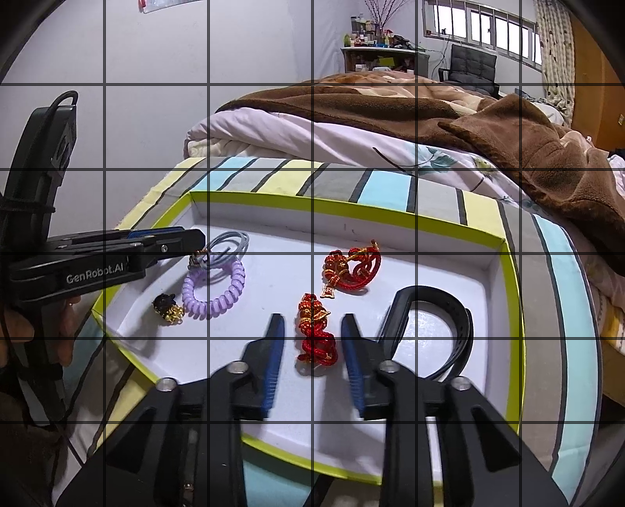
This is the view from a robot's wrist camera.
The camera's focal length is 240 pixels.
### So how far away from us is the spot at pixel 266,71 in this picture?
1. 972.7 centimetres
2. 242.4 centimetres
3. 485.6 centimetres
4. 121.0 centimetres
4. 121.0 centimetres

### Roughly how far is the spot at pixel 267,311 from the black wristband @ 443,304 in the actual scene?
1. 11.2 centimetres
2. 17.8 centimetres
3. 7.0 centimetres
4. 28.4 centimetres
1. 11.2 centimetres

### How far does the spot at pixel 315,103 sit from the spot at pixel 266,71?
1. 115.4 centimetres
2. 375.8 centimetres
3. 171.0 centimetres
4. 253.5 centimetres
1. 115.4 centimetres

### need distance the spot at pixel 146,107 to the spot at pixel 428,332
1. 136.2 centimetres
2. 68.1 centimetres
1. 136.2 centimetres

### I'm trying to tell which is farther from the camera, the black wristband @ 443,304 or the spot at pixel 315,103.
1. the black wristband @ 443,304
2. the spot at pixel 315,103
2. the spot at pixel 315,103

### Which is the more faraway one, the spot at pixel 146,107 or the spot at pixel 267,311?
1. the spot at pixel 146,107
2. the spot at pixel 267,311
1. the spot at pixel 146,107

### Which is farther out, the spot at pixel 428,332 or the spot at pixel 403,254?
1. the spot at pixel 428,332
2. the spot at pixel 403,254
2. the spot at pixel 403,254

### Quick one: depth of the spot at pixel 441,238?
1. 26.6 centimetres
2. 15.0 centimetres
2. 15.0 centimetres

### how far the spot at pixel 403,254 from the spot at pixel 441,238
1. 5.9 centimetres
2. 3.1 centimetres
2. 3.1 centimetres

